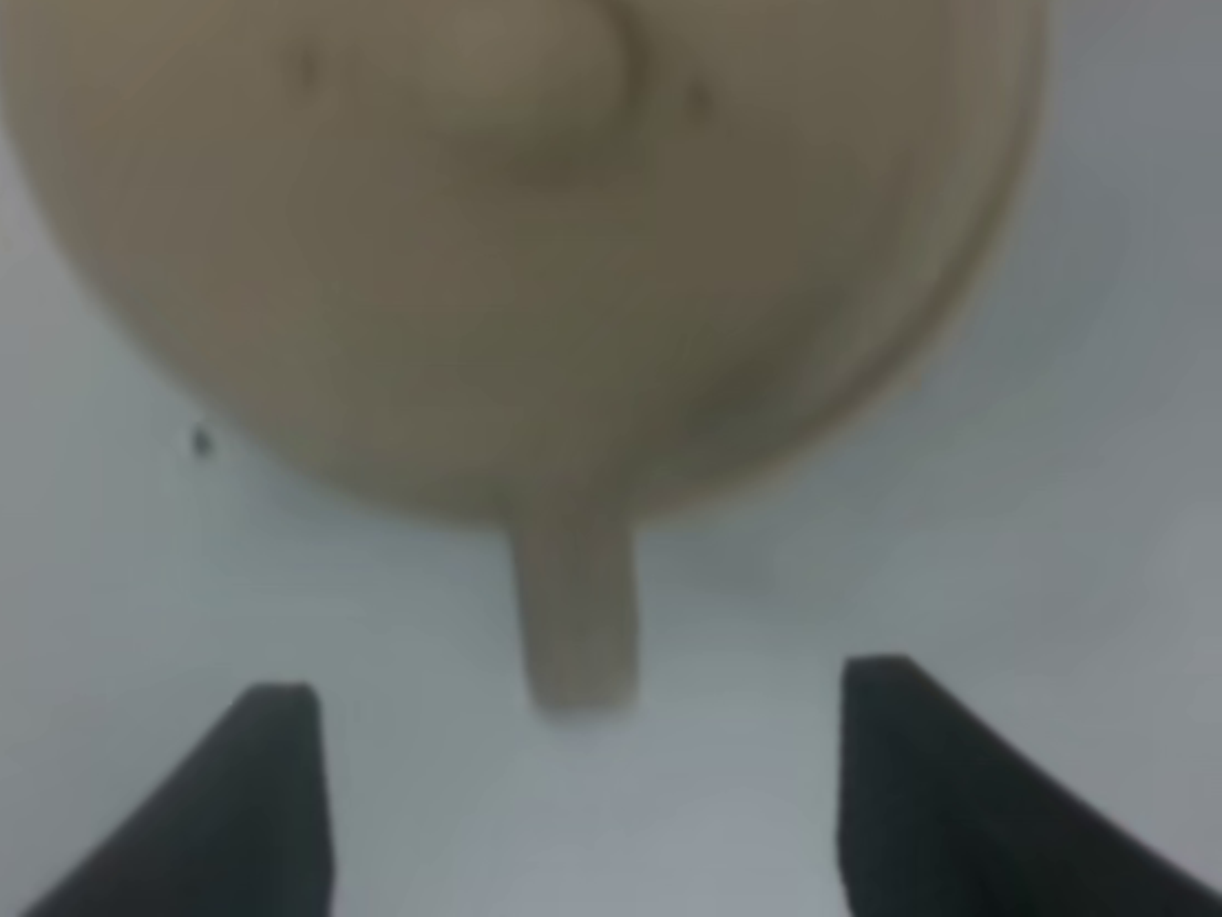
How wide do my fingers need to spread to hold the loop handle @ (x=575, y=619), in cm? It's about 1.5 cm across.
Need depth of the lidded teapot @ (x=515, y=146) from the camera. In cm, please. The depth is 15.4 cm.
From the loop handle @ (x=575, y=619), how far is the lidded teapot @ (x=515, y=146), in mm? 60 mm
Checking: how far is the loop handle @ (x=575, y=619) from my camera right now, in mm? 169 mm, roughly.
